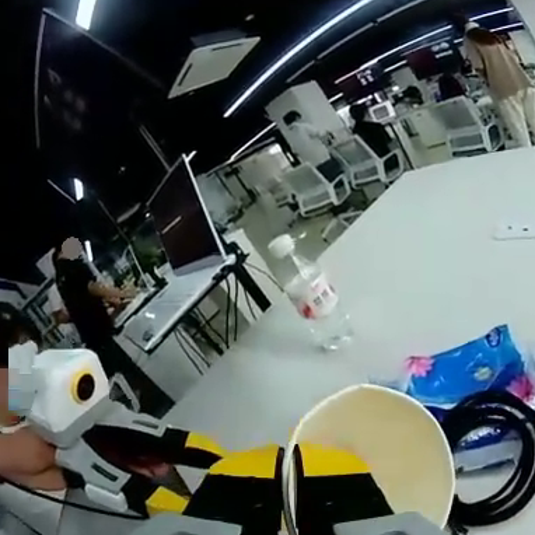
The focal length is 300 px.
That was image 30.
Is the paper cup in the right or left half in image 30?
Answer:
right
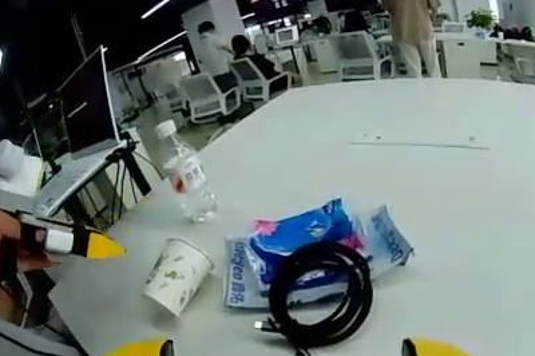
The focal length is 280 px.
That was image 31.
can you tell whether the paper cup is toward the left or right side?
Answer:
left
